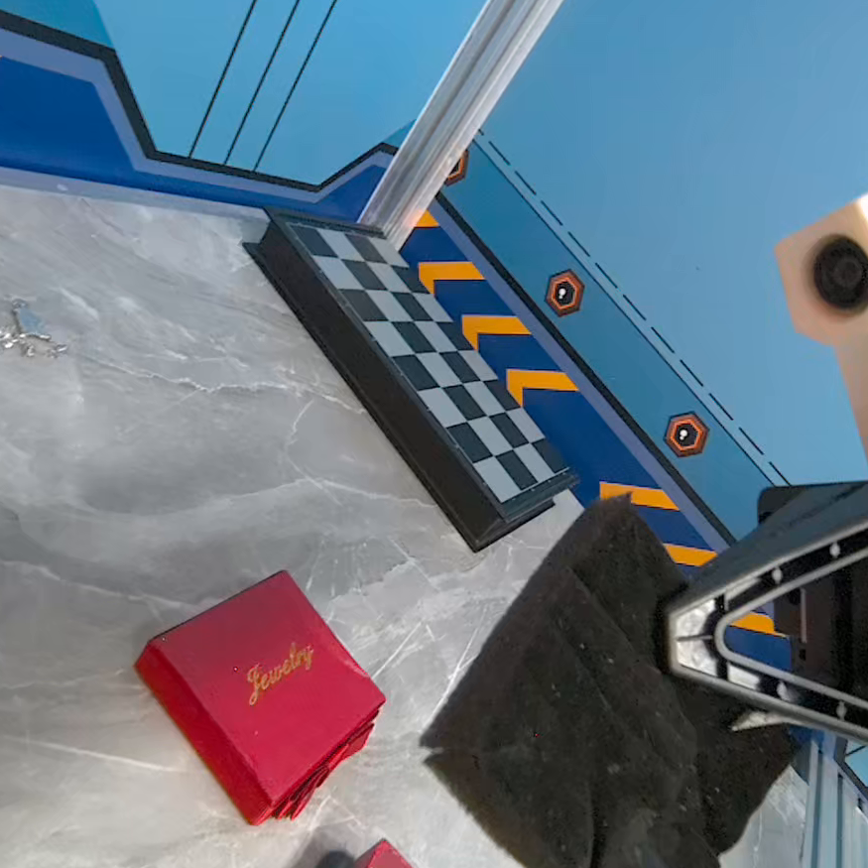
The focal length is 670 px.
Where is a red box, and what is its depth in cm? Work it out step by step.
Pixel: (264, 686)
Edge pixels: (207, 611), (325, 772)
Apparent size = √((325 − 207)² + (772 − 611)²) = 200 px
Physical size ≈ 8.9 cm
Distance = focal length × physical size / apparent size = 670 × 8.9 / 200 = 29.8 cm
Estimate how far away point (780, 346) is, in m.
0.65
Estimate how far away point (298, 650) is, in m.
0.33
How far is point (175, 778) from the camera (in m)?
0.28
